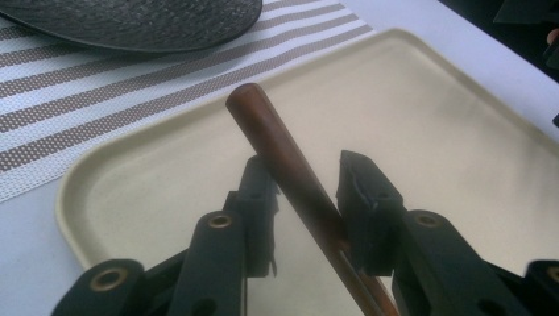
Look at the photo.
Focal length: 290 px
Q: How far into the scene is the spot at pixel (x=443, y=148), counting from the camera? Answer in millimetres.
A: 250 millimetres
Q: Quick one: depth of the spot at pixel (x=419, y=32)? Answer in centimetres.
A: 38.0 centimetres
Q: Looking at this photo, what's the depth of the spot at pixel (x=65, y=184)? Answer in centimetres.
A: 12.7 centimetres
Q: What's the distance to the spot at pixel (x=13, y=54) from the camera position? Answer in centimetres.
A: 17.0 centimetres
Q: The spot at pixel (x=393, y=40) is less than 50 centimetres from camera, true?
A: yes
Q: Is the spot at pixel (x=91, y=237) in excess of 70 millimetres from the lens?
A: yes
